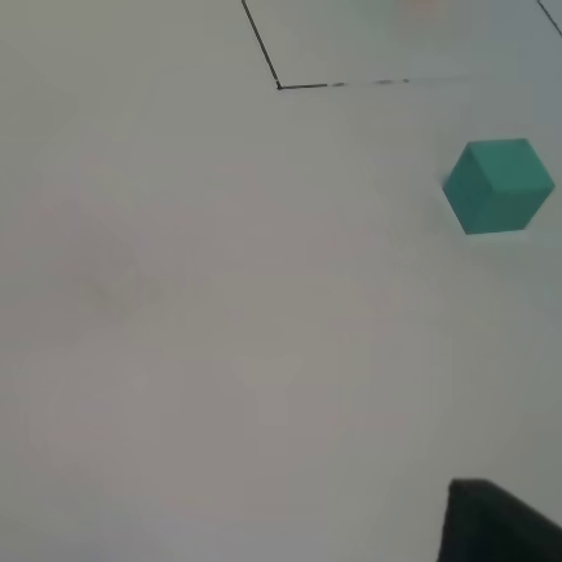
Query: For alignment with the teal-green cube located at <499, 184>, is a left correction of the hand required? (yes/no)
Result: no
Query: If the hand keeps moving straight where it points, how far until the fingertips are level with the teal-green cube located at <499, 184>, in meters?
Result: About 0.344 meters.
